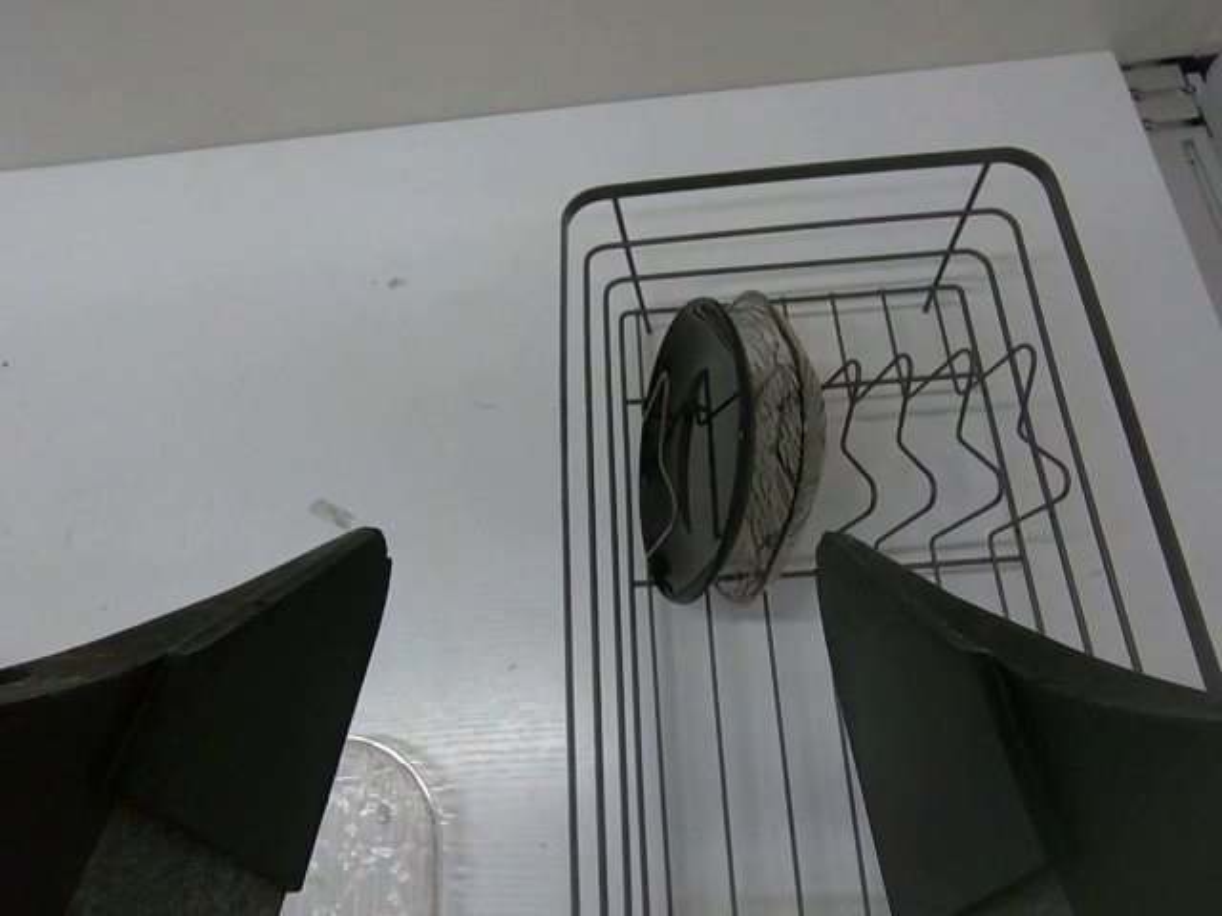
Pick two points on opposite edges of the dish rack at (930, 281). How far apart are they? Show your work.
True size ≈ 29.4 cm
Opposite edges: (564, 540), (1173, 527)
Size in pixels = √((1173 − 564)² + (540 − 527)²) = 609 px
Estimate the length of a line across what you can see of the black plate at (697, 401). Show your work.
True size ≈ 13.9 cm
Opposite edges: (696, 300), (696, 598)
Size in pixels = 598 − 300 = 298 px
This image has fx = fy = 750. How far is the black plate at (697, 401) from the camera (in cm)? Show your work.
Distance = focal length × true size ÷ size in pixels = 750 × 13.9 ÷ 298 = 35.0 cm
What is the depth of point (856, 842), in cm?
36.6
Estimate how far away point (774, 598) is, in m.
0.414
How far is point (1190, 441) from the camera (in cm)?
42.3
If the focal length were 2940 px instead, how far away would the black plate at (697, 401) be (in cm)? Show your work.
Distance = focal length × true size ÷ size in pixels = 2940 × 13.9 ÷ 298 = 137.1 cm
